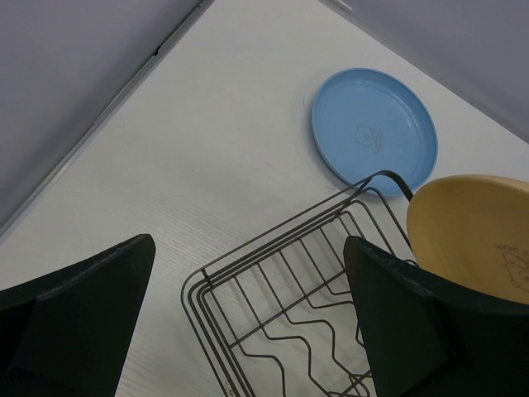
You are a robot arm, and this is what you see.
1. Should the gripper translate right or left in the image frame to decrease separation from the yellow plate at 467,219?
right
2. If you start at the blue plate at 372,126 and move toward the yellow plate at 467,219 in the picture, do you go down or up?
down
3. With the gripper held still, toward which side of the image should the blue plate at 372,126 be moved to come in line with it?
left
